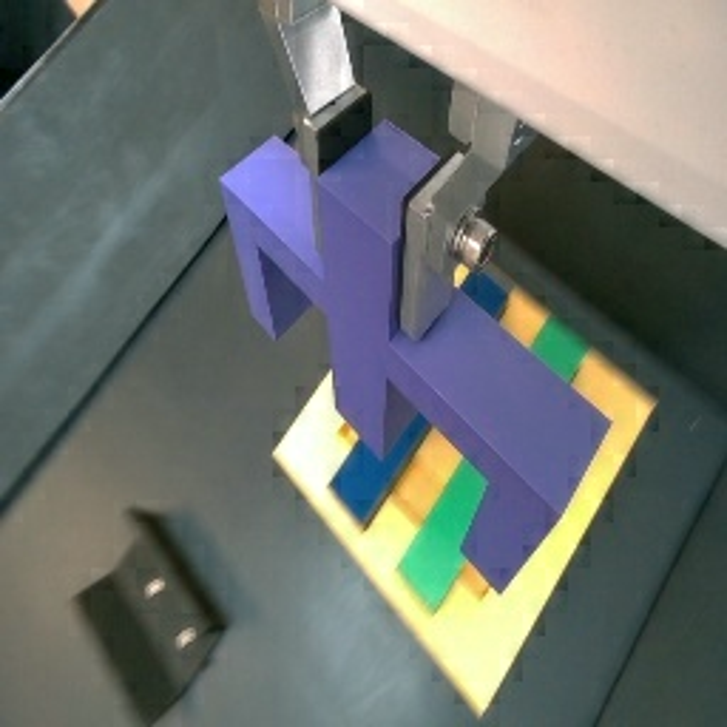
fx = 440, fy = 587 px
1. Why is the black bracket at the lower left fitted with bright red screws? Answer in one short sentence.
The screws on the black bracket are silver, not red.
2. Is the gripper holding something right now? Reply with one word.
Yes
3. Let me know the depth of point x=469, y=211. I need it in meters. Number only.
0.115
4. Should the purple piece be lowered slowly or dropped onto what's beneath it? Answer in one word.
Slowly
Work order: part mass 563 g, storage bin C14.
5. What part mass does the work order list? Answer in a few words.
563 g
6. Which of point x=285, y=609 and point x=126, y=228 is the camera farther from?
point x=126, y=228
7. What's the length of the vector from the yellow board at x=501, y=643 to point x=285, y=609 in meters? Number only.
0.197
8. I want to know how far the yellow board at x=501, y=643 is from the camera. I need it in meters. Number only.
0.334
